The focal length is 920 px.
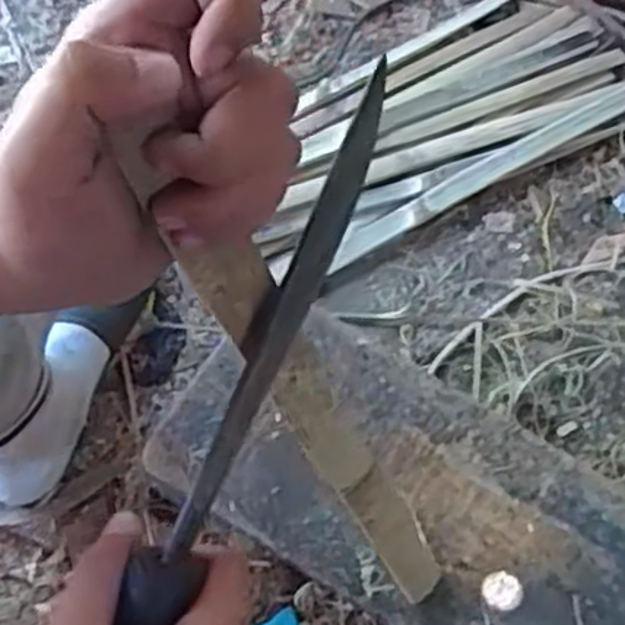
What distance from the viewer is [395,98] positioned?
105.0cm

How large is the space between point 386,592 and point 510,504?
0.124m

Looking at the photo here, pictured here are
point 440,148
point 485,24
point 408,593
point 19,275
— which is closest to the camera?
point 19,275

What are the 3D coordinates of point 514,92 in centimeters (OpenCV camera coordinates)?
(23.1, -25.1, 103.8)

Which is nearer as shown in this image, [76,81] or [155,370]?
[76,81]

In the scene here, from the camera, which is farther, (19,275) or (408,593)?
(408,593)

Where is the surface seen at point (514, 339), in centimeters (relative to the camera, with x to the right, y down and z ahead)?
(20.3, 2.7, 90.9)

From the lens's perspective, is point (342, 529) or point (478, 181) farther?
point (478, 181)

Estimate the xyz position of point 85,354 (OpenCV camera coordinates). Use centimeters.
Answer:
(-20.5, 3.8, 84.8)

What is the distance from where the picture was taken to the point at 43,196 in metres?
0.272

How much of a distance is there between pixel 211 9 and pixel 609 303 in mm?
750

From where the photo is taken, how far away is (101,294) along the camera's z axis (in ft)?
1.105

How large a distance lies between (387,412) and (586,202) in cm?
39.5

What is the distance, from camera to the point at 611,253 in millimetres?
974

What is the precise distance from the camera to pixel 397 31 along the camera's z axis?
1.142 m

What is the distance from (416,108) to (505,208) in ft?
0.500

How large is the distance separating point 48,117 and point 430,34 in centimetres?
94.1

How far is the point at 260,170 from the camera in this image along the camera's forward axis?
12.02 inches

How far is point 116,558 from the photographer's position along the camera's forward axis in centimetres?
40.0

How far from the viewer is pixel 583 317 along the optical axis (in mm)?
911

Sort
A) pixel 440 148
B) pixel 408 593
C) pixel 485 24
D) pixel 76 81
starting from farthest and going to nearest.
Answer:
pixel 485 24
pixel 440 148
pixel 408 593
pixel 76 81

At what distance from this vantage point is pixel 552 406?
0.891 meters

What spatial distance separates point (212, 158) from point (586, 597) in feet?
1.772
